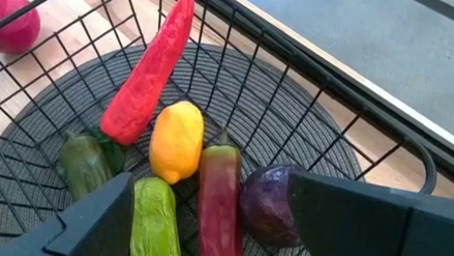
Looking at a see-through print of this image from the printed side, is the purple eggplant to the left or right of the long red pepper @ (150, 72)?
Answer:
right
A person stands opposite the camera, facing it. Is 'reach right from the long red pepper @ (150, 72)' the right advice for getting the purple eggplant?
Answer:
no
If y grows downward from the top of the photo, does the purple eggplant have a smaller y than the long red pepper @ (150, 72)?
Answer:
no
